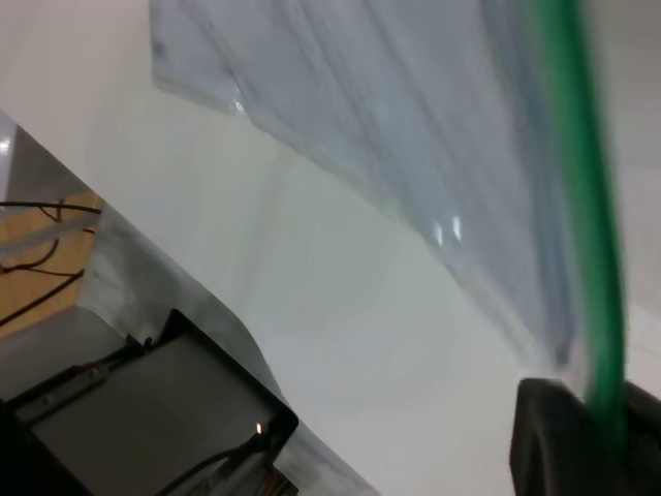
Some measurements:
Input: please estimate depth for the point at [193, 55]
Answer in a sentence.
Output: The estimated depth of the point at [193, 55] from the camera is 25.3 cm.
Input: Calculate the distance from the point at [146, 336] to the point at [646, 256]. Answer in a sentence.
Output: The distance separating the point at [146, 336] and the point at [646, 256] is roughly 43.1 cm.
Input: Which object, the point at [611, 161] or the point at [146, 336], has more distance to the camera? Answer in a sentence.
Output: In terms of distance to the camera, between the point at [611, 161] and the point at [146, 336] the larger belongs to the point at [146, 336].
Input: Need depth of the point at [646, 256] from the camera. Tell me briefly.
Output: The point at [646, 256] sits 19.2 cm from the camera.
